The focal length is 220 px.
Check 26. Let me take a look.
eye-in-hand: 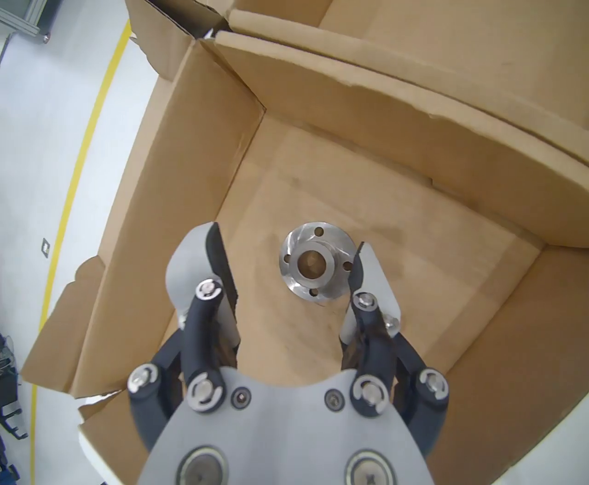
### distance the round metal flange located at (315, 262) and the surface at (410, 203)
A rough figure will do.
~3in

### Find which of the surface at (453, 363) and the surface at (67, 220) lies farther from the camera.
the surface at (67, 220)

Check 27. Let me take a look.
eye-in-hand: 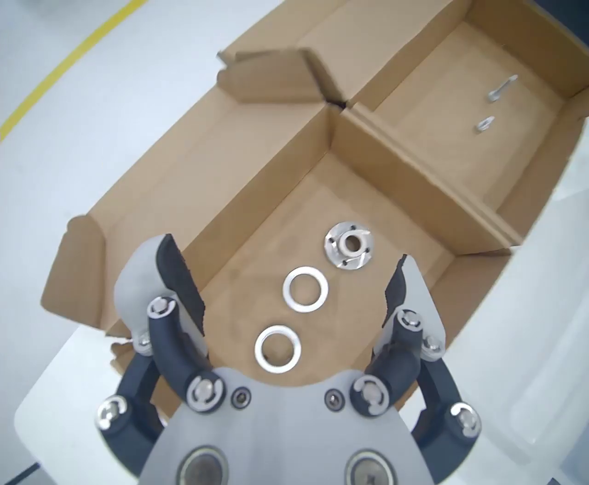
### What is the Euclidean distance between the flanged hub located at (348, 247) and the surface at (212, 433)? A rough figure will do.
~9in

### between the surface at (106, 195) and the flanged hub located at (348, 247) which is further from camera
the surface at (106, 195)

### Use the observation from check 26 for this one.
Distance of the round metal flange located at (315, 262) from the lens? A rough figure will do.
~6in

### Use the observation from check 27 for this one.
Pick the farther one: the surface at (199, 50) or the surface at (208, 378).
the surface at (199, 50)

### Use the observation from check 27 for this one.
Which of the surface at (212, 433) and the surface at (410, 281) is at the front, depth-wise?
the surface at (212, 433)

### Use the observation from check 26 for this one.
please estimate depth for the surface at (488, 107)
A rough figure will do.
~3in

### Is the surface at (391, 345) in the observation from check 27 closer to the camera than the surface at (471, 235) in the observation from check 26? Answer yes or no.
yes

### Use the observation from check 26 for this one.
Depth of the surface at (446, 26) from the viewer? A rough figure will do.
~5in

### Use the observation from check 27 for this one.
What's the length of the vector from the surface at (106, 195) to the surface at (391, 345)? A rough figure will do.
~18in

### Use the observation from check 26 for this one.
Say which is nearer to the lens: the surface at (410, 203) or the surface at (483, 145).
the surface at (483, 145)

